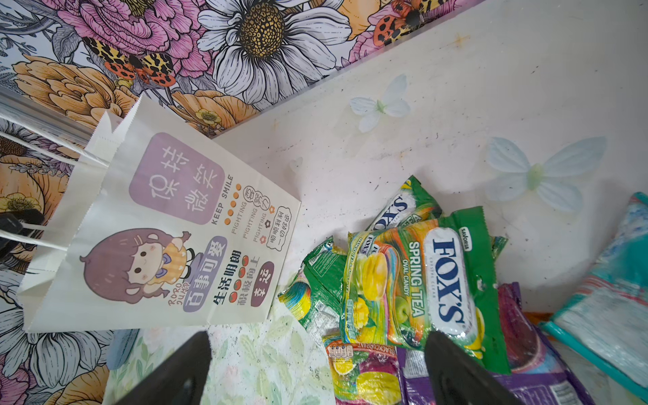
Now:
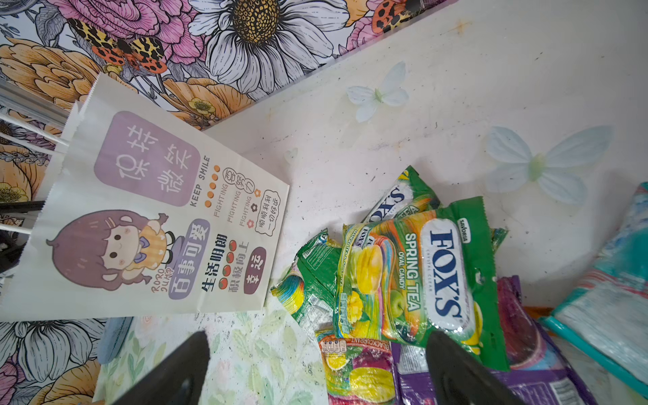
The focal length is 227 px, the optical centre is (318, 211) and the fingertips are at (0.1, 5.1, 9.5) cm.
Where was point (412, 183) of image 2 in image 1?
[415, 192]
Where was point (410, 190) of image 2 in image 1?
[412, 199]
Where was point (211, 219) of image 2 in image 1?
[228, 236]
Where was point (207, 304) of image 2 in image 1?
[216, 316]
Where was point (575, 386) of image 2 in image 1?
[574, 389]
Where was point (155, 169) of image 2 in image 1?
[184, 189]
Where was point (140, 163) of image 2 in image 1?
[170, 183]
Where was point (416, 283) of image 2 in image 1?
[420, 290]
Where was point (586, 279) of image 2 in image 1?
[583, 285]
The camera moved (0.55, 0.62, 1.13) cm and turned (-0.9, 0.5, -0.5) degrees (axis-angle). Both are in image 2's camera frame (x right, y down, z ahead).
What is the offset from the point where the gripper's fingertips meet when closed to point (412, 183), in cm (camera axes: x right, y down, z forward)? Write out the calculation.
Match in image 1: (415, 192)
Lens distortion: small
Corrected for the turn = (415, 192) rotated by (0.9, -0.5, 0.5) degrees = (413, 189)
Disparity in y = 189 − 183 = 6 px, too small to triangulate
Estimated depth ≈ 28.6 cm
Right of the camera ≈ 12.0 cm
Down from the camera ≈ -3.3 cm
From the fingertips = (right, down, depth) − fingertips = (12.0, -3.3, 28.6) − (0.1, 5.1, 9.5) = (11.9, -8.4, 19.1) cm
Would the fingertips close on that exact spot? no
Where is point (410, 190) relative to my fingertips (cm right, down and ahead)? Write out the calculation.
Match in image 1: (412, 199)
Lens distortion: small
Corrected for the turn = (412, 199) rotated by (0.9, -0.5, 0.5) degrees = (410, 196)
Disparity in y = 196 − 190 = 6 px, too small to triangulate
Estimated depth ≈ 28.5 cm
Right of the camera = (x − centre x) × depth ÷ focal length = (410 − 318) × 28.5 ÷ 227 = 11.6 cm
Down from the camera = (y − centre y) × depth ÷ focal length = (190 − 211) × 28.5 ÷ 227 = -2.6 cm
From the fingertips = (right, down, depth) − fingertips = (11.6, -2.6, 28.5) − (0.1, 5.1, 9.5) = (11.5, -7.7, 19.0) cm
Would the fingertips close on that exact spot? no
